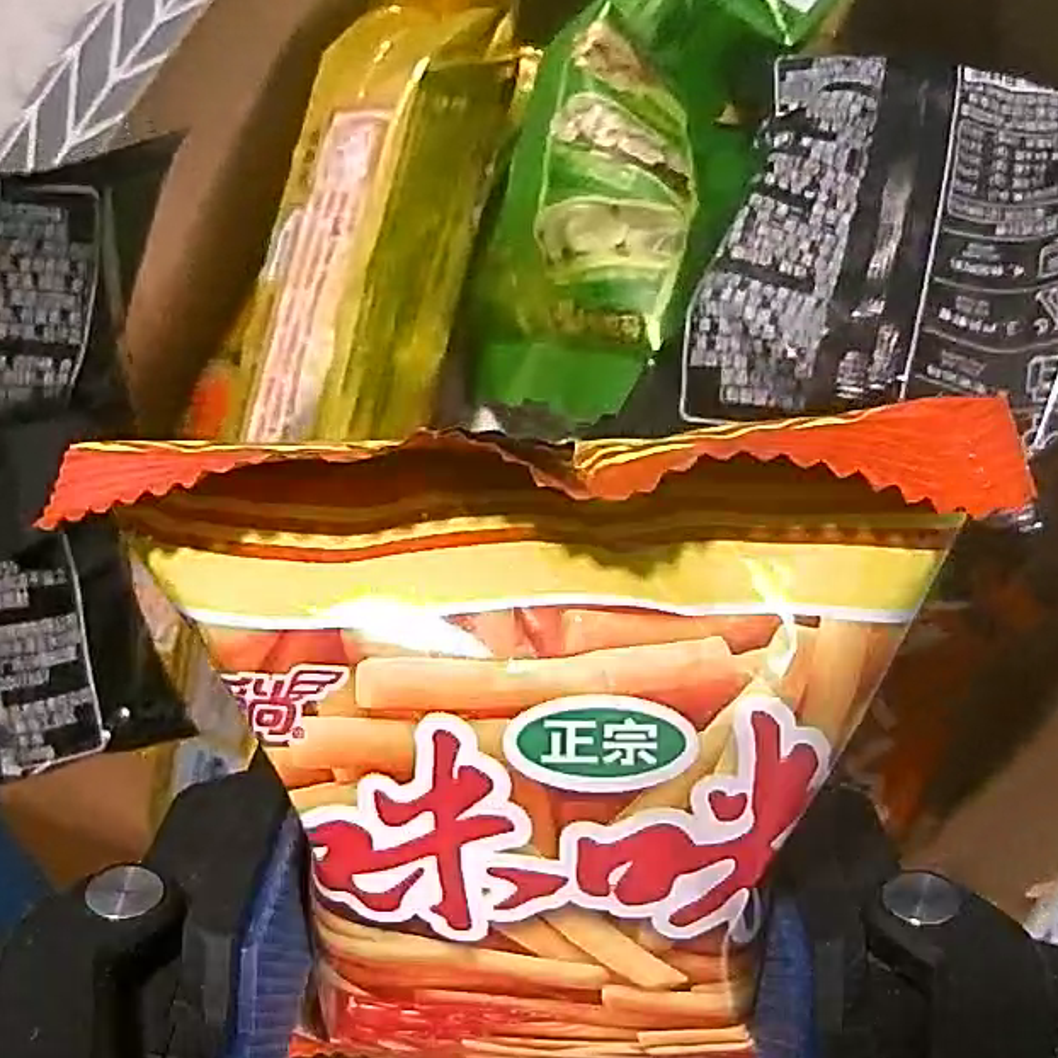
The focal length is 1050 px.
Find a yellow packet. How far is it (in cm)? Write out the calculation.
Position in the image: (349, 324)
Edges: (286, 185), (474, 236)
Span in the image = √((474 − 286)² + (236 − 185)²) = 195 px
True span ≈ 4.1 cm
Depth = focal length × true span ÷ span in the image = 1050 × 4.1 ÷ 195 = 22.1 cm
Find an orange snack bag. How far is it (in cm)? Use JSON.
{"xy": [546, 699], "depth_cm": 8.1}
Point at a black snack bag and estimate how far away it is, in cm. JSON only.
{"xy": [915, 238], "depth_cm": 15.2}
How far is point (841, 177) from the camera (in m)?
0.161
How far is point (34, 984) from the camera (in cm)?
6.6
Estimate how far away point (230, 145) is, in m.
0.235
